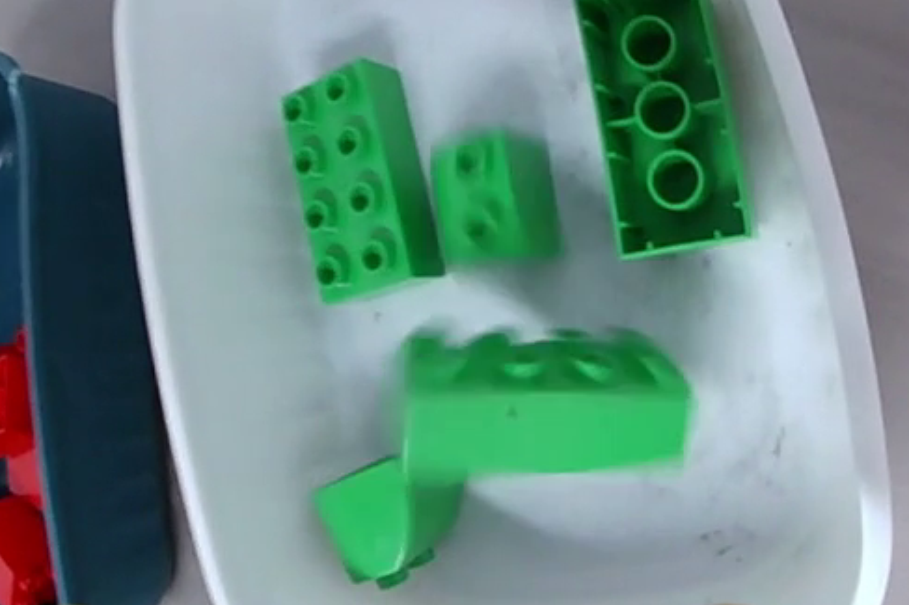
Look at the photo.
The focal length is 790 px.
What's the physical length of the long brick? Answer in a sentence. The longest side of the long brick is approximately 6.2 cm.
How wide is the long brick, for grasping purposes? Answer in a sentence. The long brick measures 2.9 cm across.
